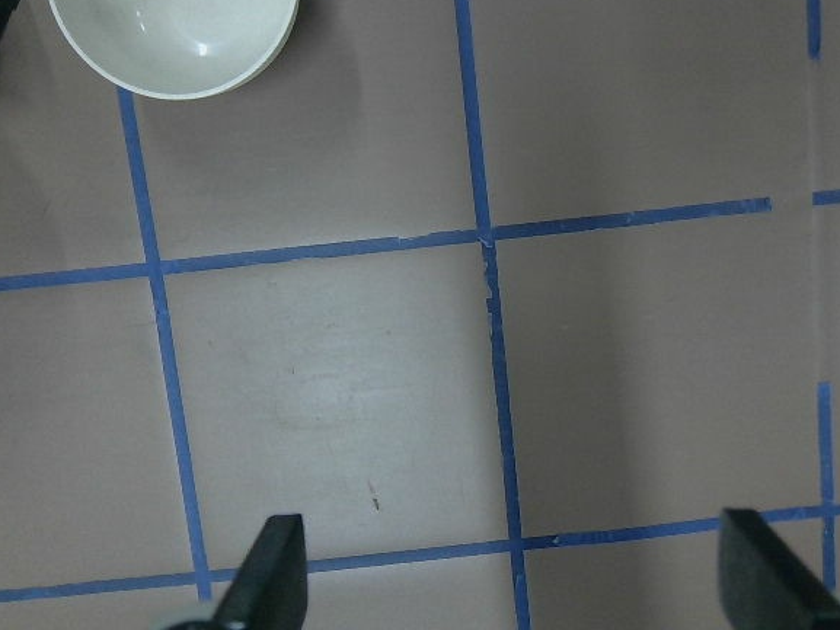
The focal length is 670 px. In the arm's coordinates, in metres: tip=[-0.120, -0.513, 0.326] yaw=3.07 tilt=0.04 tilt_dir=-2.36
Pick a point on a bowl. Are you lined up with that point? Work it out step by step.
Bowl: at (178, 15)
Where the gripper would land: (465, 322)
Gap right in the picture ≈ -0.193 m
Gap up in the picture ≈ 0.219 m
Picture right, in the arm's axes = (cos(yaw), sin(yaw)) = (cos(3.07), sin(3.07)) = (-0.997, 0.072)
Picture up, in the arm's axes = (-sin(yaw), cos(yaw)) = (-0.072, -0.997)
Move = gap right * picture right + gap up * picture up = -0.193 * (-0.997, 0.072) + 0.219 * (-0.072, -0.997) = (0.177, -0.232) m
Goal = tip + move = (-0.120, -0.513) + (0.177, -0.232) = (0.057, -0.745) m
Length of the move = sqrt(0.177^2 + (-0.232)^2) = 0.292 m
Lined up (within 0.02 m)? 0.292 >= 0.02, so no
